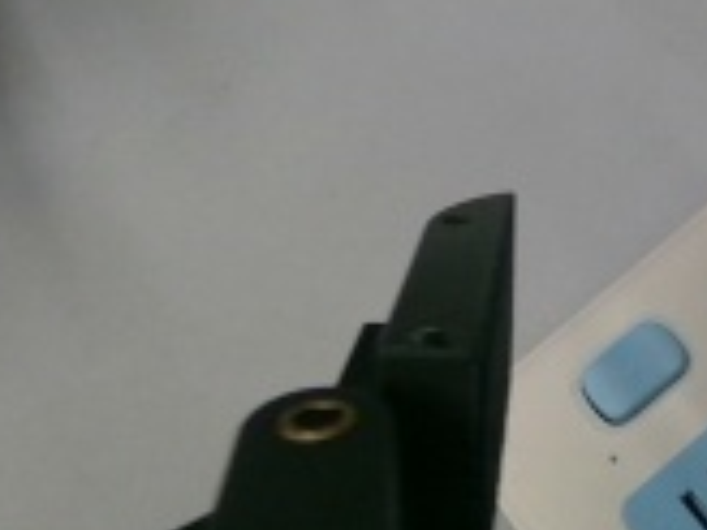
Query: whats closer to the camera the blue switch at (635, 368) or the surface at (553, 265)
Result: The blue switch at (635, 368)
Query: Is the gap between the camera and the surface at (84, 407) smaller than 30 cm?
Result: Yes
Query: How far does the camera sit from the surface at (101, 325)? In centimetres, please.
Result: 25.4 cm
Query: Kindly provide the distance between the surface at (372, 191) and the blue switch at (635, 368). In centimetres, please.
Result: 9.4 cm
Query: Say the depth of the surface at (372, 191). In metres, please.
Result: 0.233 m
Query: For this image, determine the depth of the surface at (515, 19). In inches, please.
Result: 9.2 in
